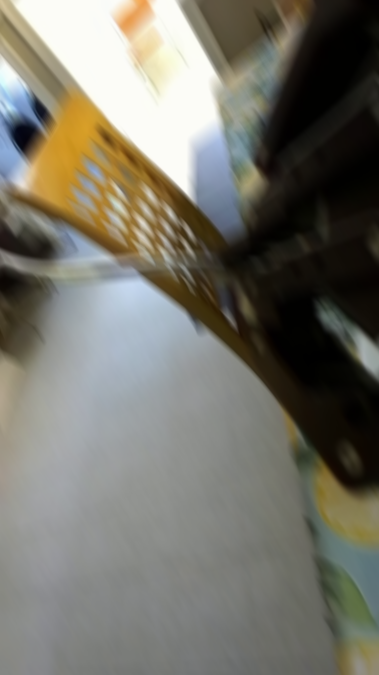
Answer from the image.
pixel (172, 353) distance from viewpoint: 1.7 m
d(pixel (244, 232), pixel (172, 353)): 1.5 m
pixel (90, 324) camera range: 2.3 m
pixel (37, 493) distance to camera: 1.7 m
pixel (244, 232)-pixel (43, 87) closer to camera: pixel (244, 232)
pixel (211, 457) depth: 1.3 m
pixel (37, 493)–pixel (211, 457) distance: 0.9 m
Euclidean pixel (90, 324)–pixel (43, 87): 1.6 m
